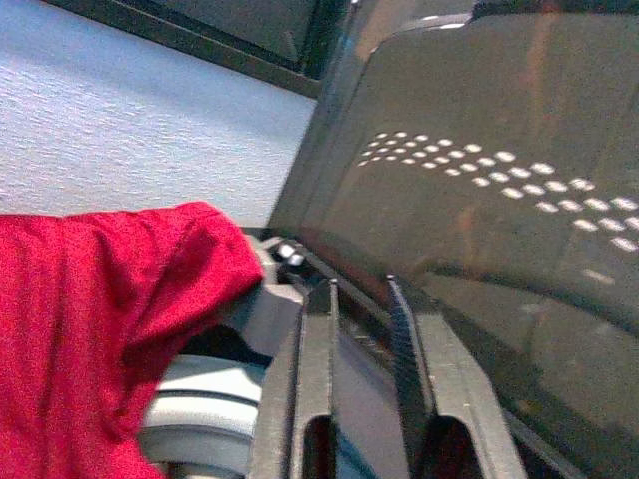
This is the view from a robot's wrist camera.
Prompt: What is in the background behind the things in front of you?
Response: There is a pale, bluish-white wall behind them.

Prompt: closer to camera: the spot at (164, 175) or the spot at (25, 400)?
Response: spot at (25, 400)

Prompt: Going by depth from the camera, is the spot at (239, 211) the nearer one relative to the spot at (568, 24)? (yes/no)
Response: No.

Prompt: Which one is closer to the lens, the spot at (151, 350) or the raised dark lid at (500, 151), in this image?
Response: raised dark lid at (500, 151)

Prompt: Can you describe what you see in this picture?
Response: My two gripper fingers are in front of a big, dark, shiny panel with rows of pale spots on it, with red fabric to the left and pale curved parts below.

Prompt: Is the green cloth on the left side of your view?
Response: The cloth there is red.

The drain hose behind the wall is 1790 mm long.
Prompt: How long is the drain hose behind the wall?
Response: The drain hose behind the wall is 1790 mm long.

